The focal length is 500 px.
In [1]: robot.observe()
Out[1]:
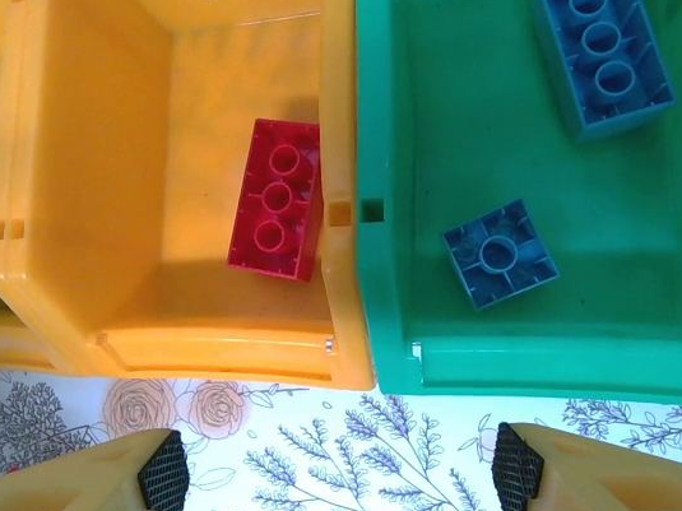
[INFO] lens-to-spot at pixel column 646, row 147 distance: 194 millimetres.
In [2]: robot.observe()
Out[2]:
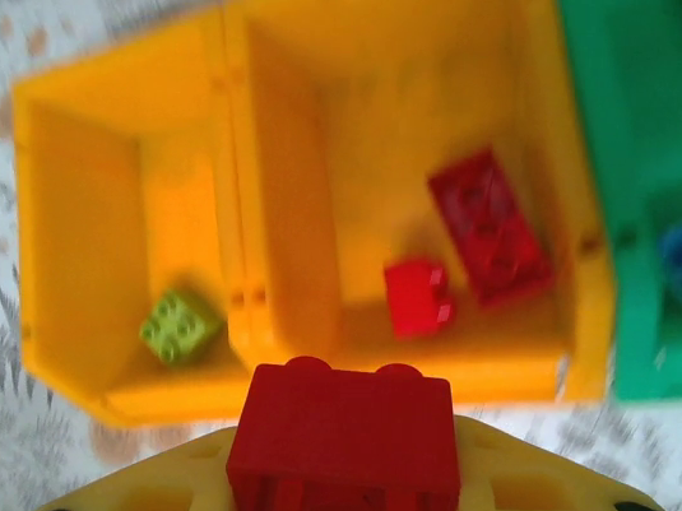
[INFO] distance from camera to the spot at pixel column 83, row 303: 249 millimetres.
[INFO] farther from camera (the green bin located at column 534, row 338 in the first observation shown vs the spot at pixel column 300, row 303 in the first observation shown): The spot at pixel column 300, row 303 in the first observation shown.
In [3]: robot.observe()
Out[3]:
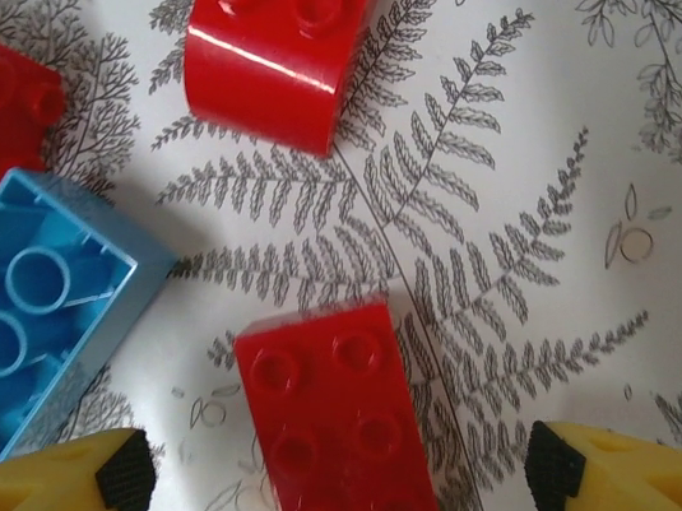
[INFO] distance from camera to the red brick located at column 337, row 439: 99 millimetres.
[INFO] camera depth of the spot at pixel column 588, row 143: 111 millimetres.
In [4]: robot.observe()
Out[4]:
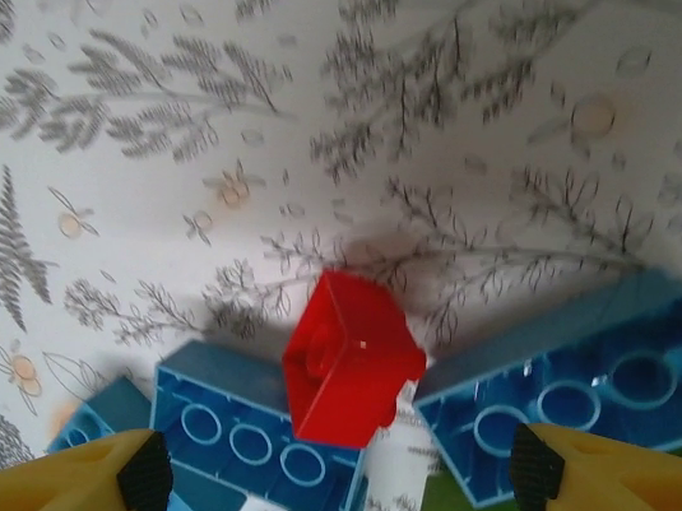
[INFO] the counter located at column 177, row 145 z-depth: 147 millimetres.
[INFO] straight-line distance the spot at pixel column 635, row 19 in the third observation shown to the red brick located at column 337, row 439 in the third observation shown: 110 millimetres.
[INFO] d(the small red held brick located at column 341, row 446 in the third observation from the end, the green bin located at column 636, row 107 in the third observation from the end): 214 millimetres.
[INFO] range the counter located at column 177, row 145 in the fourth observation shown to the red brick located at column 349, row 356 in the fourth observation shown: 84 millimetres.
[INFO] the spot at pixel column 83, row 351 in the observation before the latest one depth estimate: 96 millimetres.
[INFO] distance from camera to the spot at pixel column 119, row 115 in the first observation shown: 211 millimetres.
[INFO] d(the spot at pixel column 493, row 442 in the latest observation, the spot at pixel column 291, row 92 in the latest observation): 103 millimetres.
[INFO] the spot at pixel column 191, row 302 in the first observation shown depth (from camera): 231 millimetres.
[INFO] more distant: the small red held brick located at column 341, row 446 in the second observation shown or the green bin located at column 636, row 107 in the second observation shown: The green bin.
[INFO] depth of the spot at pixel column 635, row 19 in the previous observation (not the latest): 109 millimetres.
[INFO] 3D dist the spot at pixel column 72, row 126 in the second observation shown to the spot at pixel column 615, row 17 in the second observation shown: 268 millimetres.
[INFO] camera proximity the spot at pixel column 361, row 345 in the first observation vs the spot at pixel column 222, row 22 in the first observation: The spot at pixel column 361, row 345 in the first observation.
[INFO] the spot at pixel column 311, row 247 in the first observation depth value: 205 millimetres.
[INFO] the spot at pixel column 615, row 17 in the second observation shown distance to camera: 221 millimetres.
